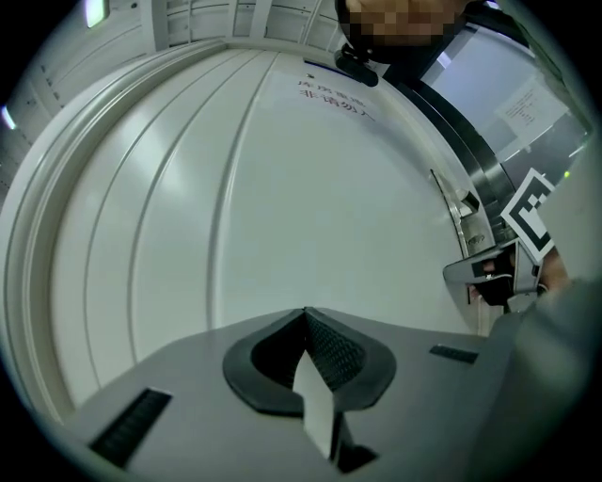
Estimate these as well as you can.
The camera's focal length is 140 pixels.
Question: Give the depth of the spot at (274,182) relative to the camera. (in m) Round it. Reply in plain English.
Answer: Along the camera's viewing axis, the spot at (274,182) is 0.13 meters out.

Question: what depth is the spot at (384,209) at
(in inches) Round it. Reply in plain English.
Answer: Along the camera's viewing axis, the spot at (384,209) is 6 inches out.

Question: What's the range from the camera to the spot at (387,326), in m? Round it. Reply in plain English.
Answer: The estimated depth of the spot at (387,326) from the camera is 0.13 meters.

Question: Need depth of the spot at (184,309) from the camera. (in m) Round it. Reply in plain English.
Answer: From the viewpoint of this photo, the spot at (184,309) is 0.08 meters away.

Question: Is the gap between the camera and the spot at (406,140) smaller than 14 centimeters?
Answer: no

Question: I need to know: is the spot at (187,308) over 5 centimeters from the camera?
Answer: yes

